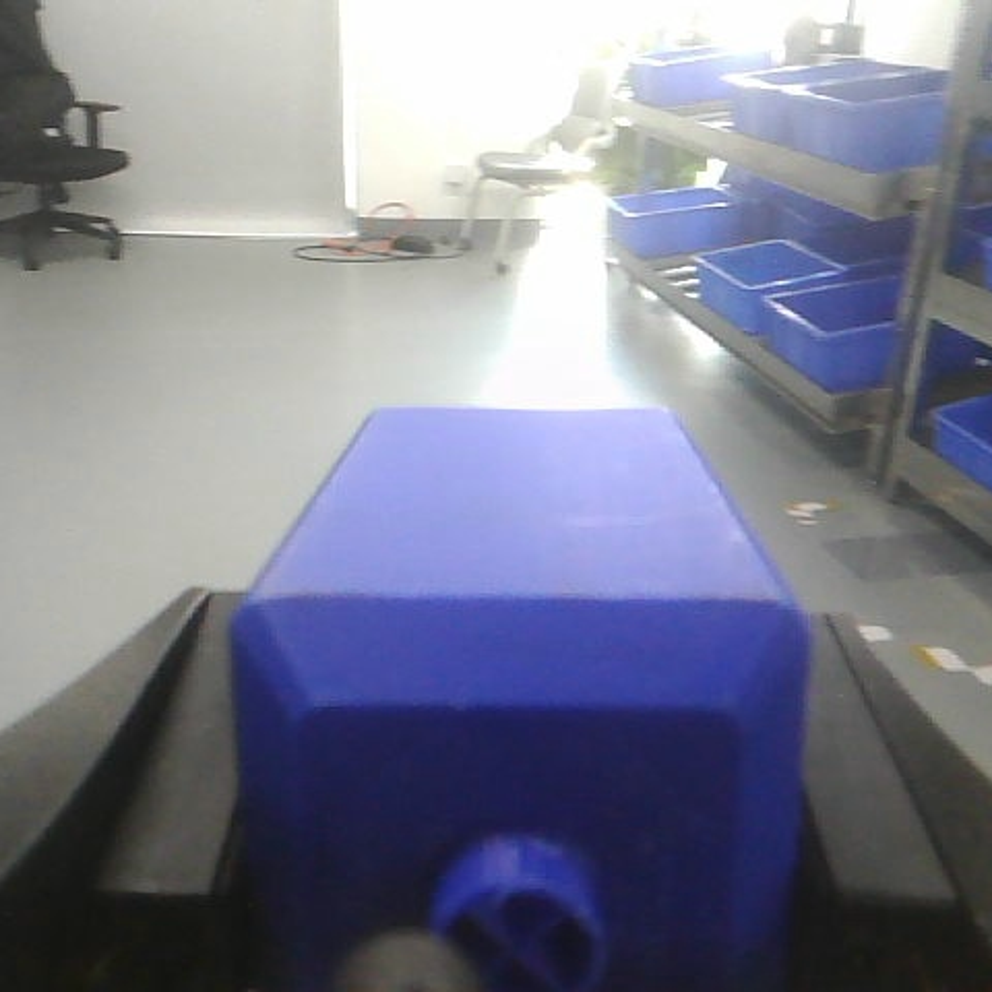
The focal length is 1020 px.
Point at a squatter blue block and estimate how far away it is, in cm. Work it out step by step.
Position in the image: (523, 618)
Endpoints: (236, 699), (804, 699)
Span in the image = 804 - 236 = 568 px
Real span ≈ 4.2 cm
Distance = focal length * real span / span in the image = 1020 * 4.2 / 568 = 7.5 cm
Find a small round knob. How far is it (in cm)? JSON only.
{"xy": [519, 928], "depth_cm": 6.9}
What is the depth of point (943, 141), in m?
2.198
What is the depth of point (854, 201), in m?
2.389
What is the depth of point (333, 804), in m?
0.071
